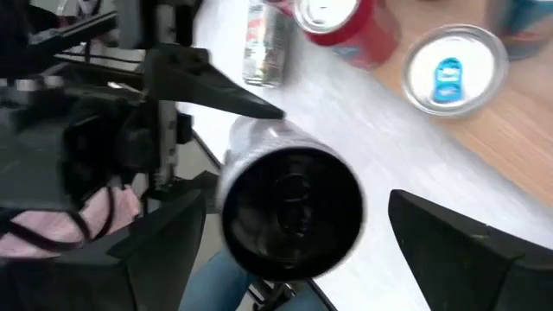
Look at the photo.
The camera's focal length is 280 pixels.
What is the Euclidean distance between the spot at pixel column 272, row 19 and the red can at column 346, row 25?
[A] 19.4 cm [B] 37.2 cm
[A] 19.4 cm
The blue-tab can at column 449, row 71 or the red can at column 346, row 25, which one's closer?
[A] the blue-tab can [B] the red can
[A] the blue-tab can
From the camera's point of view, how much farther is the spot at pixel column 272, row 19 than the spot at pixel column 460, row 140?
[A] 6.1 cm [B] 10.4 cm
[B] 10.4 cm
6 cm — is the spot at pixel column 315, row 188 closer than that to the camera?
[A] Yes [B] No
[B] No
How far does the camera sit from the spot at pixel column 414, row 177?
[A] 33.2 cm [B] 93.7 cm [C] 55.7 cm [D] 19.7 cm
[A] 33.2 cm
Give me the range from the camera to the spot at pixel column 285, row 33.
[A] 21.0 cm [B] 39.0 cm
[B] 39.0 cm
Report the point-to-point distance between the spot at pixel column 168, row 57 and the blue-tab can at column 449, row 71.
[A] 9.9 cm [B] 15.8 cm [C] 6.3 cm [D] 25.1 cm
[B] 15.8 cm
How far is the spot at pixel column 380, row 257 from me, looking through this camera?
[A] 12.7 cm [B] 21.4 cm [C] 36.0 cm [D] 60.6 cm
[C] 36.0 cm
